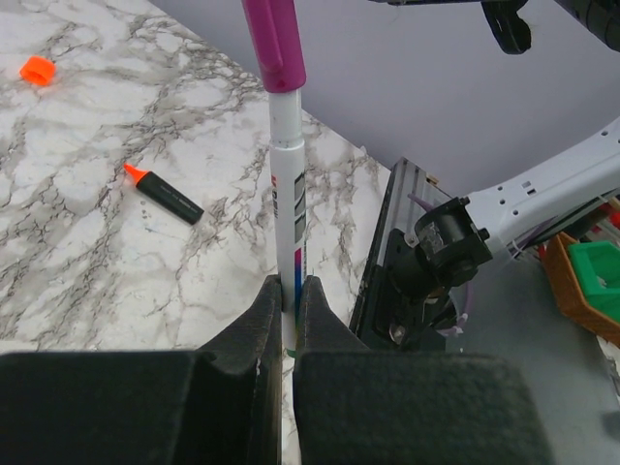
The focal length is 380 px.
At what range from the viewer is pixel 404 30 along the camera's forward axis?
61.0cm

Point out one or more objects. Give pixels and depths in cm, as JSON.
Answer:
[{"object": "magenta cap", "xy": [275, 45], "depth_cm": 8.4}, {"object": "white pen", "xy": [289, 194], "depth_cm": 11.2}]

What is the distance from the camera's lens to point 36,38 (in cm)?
47.1

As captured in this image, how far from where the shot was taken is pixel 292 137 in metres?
0.102

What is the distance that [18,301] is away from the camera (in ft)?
0.990

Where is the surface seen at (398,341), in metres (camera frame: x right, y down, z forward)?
(0.106, 0.130, 0.473)

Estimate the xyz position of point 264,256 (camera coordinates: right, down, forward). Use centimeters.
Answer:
(-5.8, 2.3, 45.4)

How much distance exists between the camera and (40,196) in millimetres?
359

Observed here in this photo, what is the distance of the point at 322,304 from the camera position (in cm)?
11.1

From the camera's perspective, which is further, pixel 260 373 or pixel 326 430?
pixel 260 373

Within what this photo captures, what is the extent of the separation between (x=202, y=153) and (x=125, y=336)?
0.263 metres

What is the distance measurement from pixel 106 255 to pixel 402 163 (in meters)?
0.565

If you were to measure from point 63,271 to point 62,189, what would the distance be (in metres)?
0.093

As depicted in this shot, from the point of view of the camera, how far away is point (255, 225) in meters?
0.474

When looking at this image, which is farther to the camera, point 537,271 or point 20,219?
point 537,271

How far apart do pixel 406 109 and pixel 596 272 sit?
0.533m

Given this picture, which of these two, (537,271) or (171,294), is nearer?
(171,294)

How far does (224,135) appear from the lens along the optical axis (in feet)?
1.782
